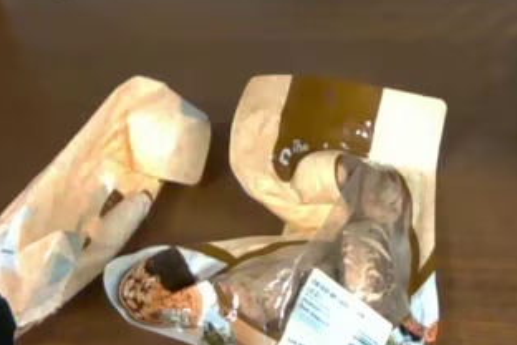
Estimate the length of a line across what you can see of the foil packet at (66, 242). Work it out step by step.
True size ≈ 6.1 cm
Edges: (21, 194), (97, 275)
Size in the image = √((97 - 21)² + (275 - 194)²) = 111 px
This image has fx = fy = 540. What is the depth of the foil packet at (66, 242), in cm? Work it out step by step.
Distance = focal length · true size / size in the image = 540 · 6.1 / 111 = 29.7 cm
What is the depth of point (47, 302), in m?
0.23
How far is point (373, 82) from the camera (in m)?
0.43
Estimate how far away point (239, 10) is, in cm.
56.2
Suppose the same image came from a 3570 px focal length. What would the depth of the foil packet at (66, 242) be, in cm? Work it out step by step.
Distance = focal length · true size / size in the image = 3570 · 6.1 / 111 = 196.2 cm
